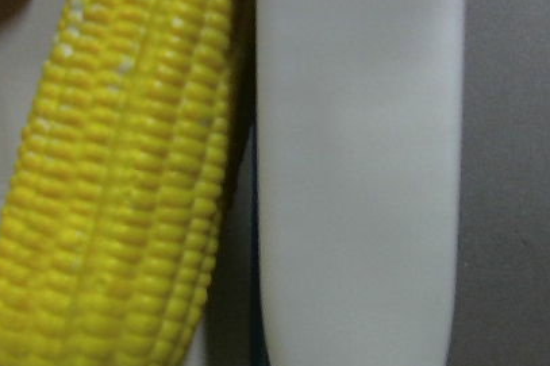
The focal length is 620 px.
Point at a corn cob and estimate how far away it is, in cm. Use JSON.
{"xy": [118, 188], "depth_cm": 14.3}
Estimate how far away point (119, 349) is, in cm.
14.7
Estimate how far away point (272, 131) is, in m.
0.12
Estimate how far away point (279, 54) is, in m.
0.12
